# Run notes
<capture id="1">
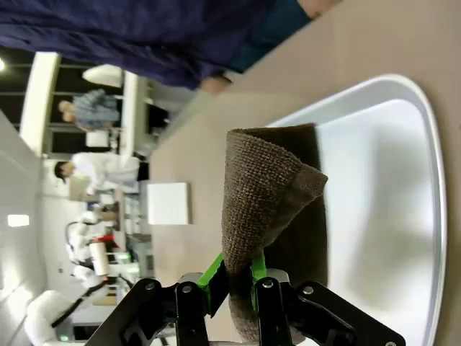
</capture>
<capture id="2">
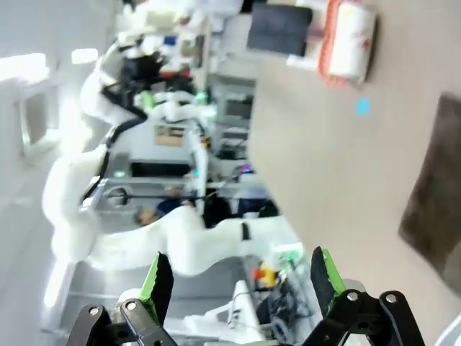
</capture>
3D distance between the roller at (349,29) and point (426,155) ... 0.183 m
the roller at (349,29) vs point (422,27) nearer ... point (422,27)
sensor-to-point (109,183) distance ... 4.530 m
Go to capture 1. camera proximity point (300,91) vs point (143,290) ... point (143,290)
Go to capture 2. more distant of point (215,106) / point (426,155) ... point (215,106)
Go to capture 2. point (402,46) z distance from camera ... 0.246 m
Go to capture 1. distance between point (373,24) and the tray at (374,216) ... 0.198 m
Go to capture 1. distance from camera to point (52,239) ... 4.566 m
